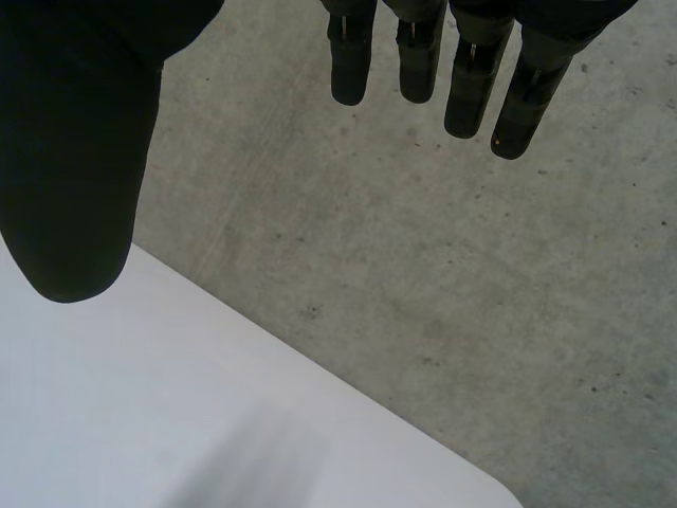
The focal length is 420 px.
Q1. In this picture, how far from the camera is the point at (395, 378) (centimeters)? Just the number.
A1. 69.1

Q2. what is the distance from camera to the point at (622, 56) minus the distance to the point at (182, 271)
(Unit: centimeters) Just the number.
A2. -17.6

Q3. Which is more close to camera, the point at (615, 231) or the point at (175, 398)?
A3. point at (175, 398)

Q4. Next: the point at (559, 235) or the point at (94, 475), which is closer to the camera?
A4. point at (94, 475)

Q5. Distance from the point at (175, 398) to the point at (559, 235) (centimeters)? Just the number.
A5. 56.3

